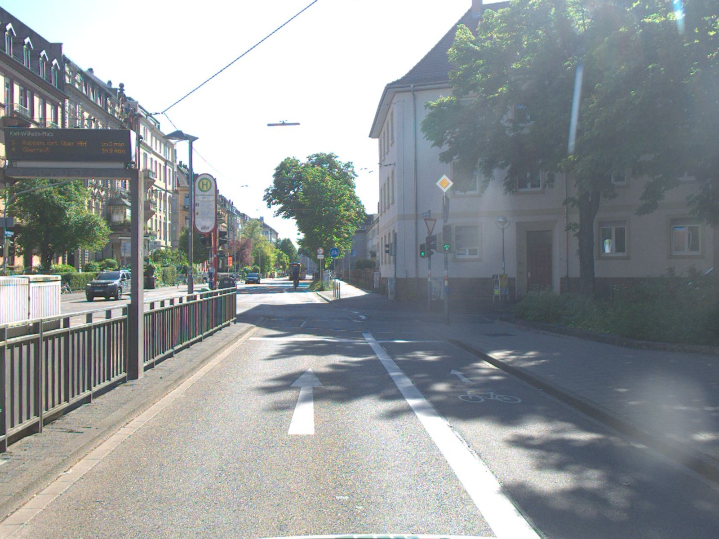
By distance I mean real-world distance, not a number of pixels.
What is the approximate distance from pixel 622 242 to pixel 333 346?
21.5m

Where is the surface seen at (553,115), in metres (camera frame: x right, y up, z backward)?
(6.77, 5.11, -25.31)

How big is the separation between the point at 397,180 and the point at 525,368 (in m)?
25.8

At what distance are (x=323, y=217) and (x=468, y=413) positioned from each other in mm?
57337

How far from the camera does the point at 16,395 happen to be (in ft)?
19.0

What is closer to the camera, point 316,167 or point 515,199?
point 515,199

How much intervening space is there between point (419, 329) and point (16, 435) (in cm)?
1623

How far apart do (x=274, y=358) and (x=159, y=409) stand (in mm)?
5172

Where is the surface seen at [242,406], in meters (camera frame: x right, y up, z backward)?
(-1.35, -1.52, -8.41)

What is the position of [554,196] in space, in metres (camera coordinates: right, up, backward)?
(9.10, 3.27, -33.89)

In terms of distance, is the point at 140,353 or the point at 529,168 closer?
the point at 140,353

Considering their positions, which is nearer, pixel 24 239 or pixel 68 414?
pixel 68 414

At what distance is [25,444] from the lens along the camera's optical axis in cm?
605

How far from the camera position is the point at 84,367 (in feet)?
24.8

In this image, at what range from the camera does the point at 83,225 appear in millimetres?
48431

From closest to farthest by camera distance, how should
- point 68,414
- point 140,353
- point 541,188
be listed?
point 68,414 → point 140,353 → point 541,188

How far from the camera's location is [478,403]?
8778mm

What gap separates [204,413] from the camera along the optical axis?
7.95m

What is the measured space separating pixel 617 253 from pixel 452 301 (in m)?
7.69

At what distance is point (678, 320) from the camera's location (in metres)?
12.7

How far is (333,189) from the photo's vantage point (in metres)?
65.4

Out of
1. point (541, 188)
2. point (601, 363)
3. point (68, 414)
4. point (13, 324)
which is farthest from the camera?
point (541, 188)

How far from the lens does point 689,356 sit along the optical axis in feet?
38.0
